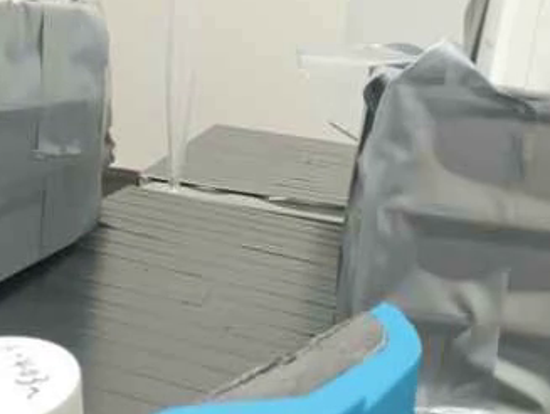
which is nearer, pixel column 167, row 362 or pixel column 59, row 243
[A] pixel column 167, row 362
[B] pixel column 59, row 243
A
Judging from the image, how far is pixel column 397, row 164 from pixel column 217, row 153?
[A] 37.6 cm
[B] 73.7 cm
A
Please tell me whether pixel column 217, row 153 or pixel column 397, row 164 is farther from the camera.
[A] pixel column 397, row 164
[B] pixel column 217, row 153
B
